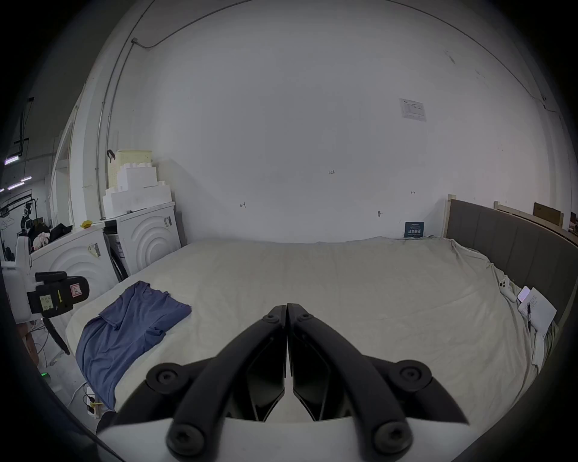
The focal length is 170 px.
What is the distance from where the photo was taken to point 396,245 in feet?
3.037

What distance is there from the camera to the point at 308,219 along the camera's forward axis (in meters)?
1.169

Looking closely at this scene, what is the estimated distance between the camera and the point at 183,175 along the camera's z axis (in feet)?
4.028

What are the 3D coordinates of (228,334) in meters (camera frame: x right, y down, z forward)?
(-0.171, 0.291, 0.410)

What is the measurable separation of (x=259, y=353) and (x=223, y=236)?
1350 mm

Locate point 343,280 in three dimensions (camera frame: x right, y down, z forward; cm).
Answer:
(21.9, 19.8, 65.5)

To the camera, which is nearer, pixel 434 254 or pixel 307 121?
pixel 434 254

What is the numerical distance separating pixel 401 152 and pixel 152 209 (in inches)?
70.44

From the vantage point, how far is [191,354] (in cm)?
32.3

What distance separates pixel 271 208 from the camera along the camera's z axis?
3.905 ft

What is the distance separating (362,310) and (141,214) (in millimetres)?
1321

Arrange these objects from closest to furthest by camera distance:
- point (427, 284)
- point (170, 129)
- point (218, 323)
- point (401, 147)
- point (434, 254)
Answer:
point (218, 323)
point (427, 284)
point (434, 254)
point (401, 147)
point (170, 129)

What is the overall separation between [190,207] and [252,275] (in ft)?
3.172

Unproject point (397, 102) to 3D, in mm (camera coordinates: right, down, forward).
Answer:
(778, -927, 836)

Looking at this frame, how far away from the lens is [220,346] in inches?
14.31

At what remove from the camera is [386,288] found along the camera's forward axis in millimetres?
559

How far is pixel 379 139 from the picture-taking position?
0.950m

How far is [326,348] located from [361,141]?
47.82 inches

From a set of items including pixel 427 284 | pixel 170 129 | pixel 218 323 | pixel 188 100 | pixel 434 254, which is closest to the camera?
pixel 218 323

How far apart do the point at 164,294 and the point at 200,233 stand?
885 mm

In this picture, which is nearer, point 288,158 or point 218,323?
point 218,323

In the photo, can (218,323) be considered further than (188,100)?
No

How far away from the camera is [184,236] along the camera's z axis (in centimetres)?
138.6
